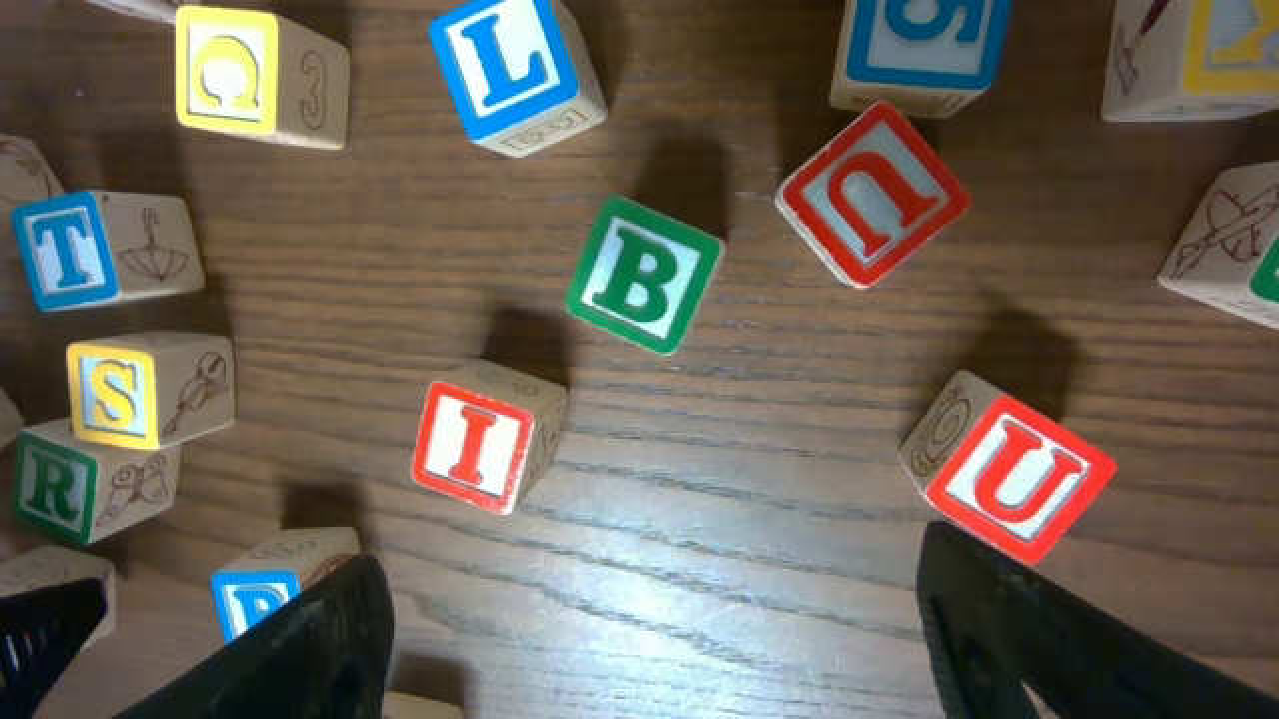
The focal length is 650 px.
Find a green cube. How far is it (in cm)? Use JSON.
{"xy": [650, 258], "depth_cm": 15.2}
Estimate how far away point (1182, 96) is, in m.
0.128
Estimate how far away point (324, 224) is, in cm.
19.8
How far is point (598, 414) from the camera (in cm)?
19.2
